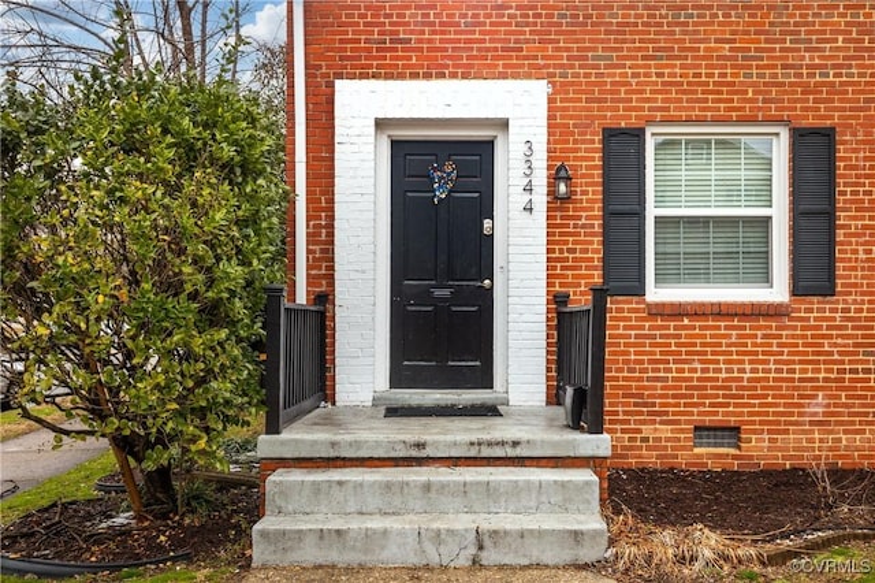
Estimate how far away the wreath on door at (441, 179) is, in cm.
629.3
